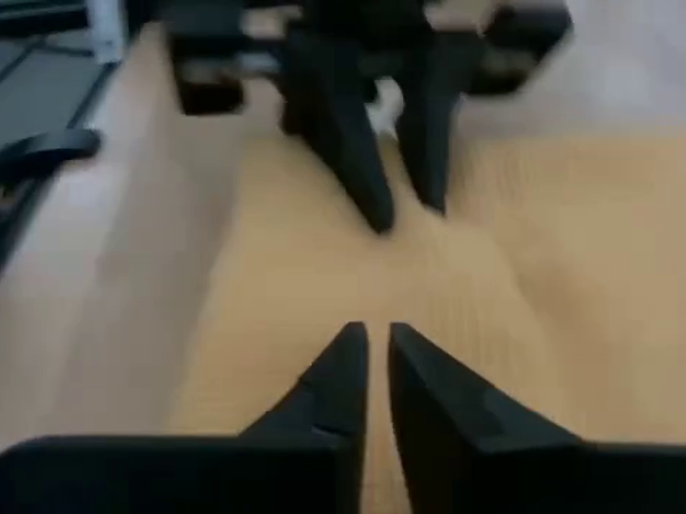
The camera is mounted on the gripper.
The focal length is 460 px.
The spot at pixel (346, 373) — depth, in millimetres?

77 millimetres.

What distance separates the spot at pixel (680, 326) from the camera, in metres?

0.156 metres.

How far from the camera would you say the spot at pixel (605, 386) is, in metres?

0.141 metres.

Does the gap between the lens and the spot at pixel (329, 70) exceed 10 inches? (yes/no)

No.

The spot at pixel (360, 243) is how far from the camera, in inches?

7.0 inches.

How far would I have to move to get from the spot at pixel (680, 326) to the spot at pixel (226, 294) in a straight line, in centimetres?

15.6 centimetres.

